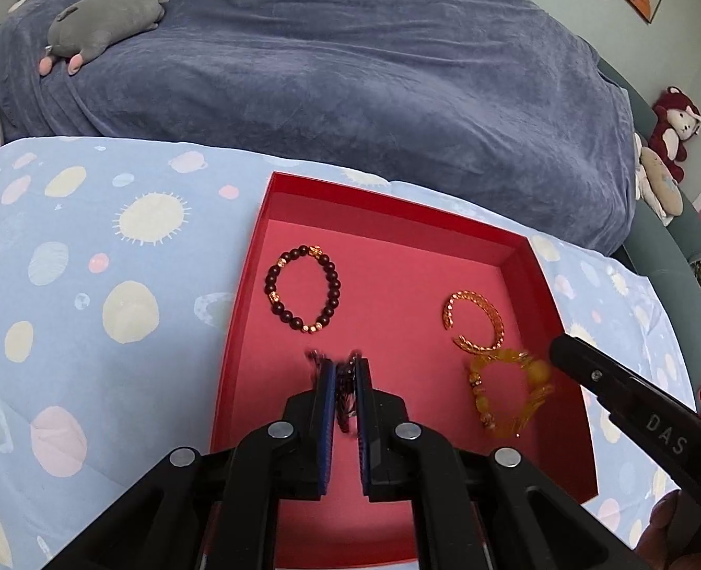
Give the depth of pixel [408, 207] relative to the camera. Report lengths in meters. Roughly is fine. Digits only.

0.25

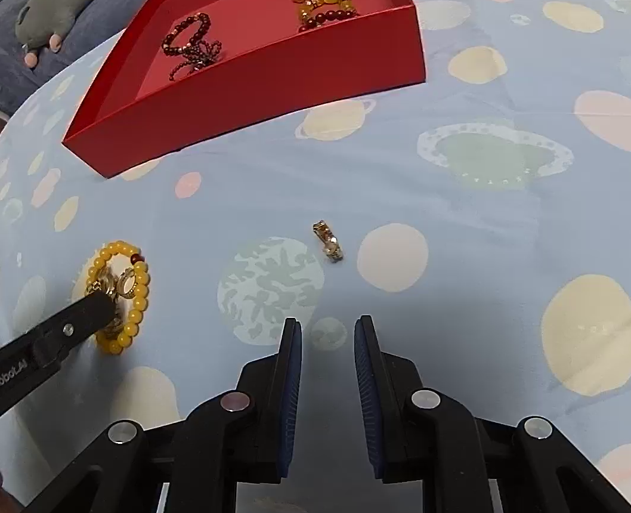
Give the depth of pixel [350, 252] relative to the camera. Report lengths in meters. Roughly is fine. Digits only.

0.15

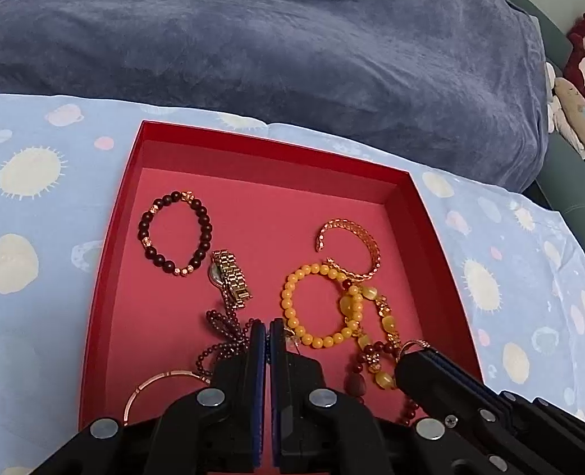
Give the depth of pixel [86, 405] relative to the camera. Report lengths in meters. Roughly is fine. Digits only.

0.12

